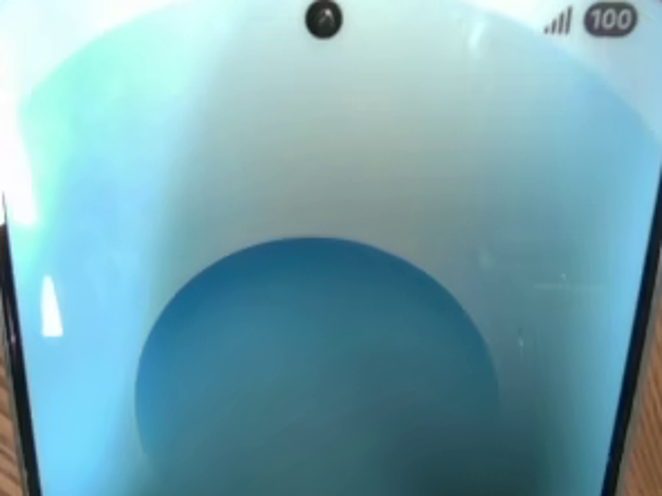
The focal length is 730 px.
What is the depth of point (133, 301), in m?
0.07
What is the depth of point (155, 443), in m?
0.08
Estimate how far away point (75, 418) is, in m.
0.08
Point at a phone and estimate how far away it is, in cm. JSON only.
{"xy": [331, 160], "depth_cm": 6.7}
